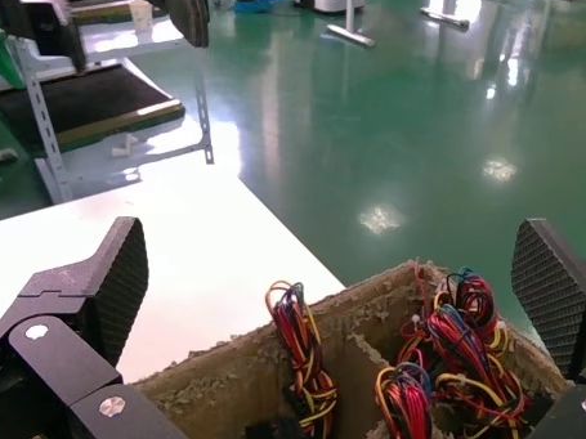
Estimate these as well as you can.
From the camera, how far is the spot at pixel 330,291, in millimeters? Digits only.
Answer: 824
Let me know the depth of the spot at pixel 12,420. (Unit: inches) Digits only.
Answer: 3.8
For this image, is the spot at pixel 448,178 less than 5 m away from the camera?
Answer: yes
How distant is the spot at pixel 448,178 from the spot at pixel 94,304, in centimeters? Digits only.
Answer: 223.3
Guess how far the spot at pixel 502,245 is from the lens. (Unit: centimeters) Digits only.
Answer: 189.7
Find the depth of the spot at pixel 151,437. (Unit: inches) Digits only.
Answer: 3.0
